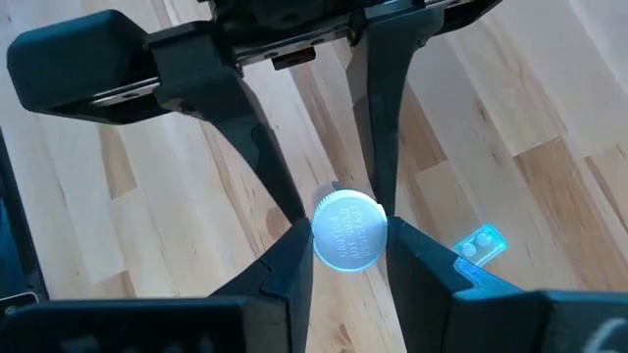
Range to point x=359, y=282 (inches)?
It's about 10.3 in away.
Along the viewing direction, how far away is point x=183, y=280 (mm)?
Close to 289 mm.
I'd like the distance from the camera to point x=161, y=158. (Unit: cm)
Maybe 30.2 cm.
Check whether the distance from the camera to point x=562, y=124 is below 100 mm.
nope
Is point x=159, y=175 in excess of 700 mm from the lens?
nope
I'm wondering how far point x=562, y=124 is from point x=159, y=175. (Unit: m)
Around 0.347 m.
